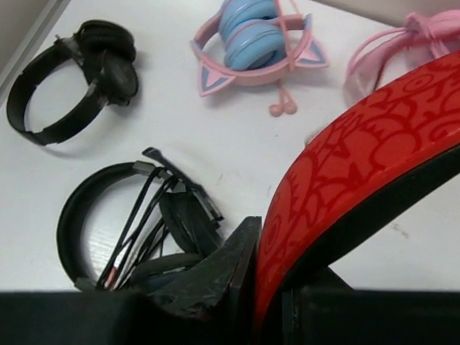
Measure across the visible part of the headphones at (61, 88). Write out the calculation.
Physical size ≈ 17.7 cm
Opposite edges: (8, 120), (134, 46)
Size in the image = √((134 − 8)² + (120 − 46)²) = 146 px
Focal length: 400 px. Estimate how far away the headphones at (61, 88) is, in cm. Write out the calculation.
Depth = focal length × physical size ÷ size in the image = 400 × 17.7 ÷ 146 = 48.5 cm
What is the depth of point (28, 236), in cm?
46.3
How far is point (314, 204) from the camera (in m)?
0.082
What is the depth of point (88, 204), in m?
0.465
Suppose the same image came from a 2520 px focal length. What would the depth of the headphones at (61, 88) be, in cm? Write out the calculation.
Depth = focal length × physical size ÷ size in the image = 2520 × 17.7 ÷ 146 = 305.5 cm
